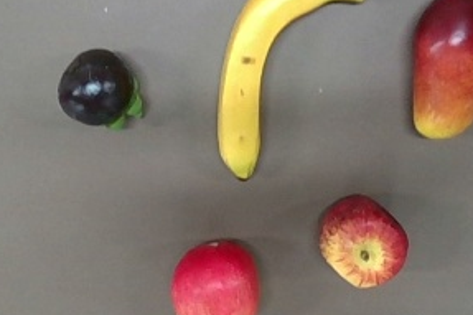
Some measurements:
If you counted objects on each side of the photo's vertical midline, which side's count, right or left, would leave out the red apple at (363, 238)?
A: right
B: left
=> B
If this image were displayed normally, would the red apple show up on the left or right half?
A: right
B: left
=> A
